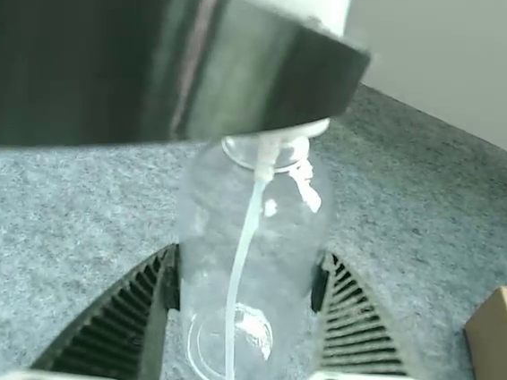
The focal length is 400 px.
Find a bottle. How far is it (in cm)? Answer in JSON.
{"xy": [256, 199], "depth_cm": 9.9}
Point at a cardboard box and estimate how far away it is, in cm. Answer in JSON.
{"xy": [487, 326], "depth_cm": 21.6}
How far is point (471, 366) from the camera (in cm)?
22.3
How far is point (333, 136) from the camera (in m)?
0.377
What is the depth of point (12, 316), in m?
0.203
